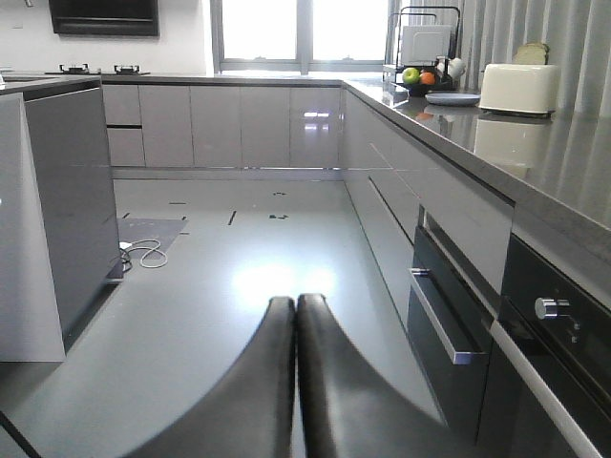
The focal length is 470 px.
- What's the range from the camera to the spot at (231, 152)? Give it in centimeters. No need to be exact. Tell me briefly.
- The range from the camera to the spot at (231, 152) is 372 cm.
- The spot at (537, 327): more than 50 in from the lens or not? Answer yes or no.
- No
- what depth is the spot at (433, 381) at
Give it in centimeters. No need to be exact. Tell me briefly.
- The spot at (433, 381) sits 131 cm from the camera.
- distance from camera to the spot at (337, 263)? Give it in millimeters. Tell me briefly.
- The spot at (337, 263) lies at roughly 2309 mm from the camera.
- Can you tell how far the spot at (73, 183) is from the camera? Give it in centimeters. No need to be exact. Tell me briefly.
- The spot at (73, 183) lies at roughly 168 cm from the camera.
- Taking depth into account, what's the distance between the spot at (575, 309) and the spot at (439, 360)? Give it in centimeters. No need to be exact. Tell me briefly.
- The spot at (575, 309) and the spot at (439, 360) sit about 67 cm from each other.
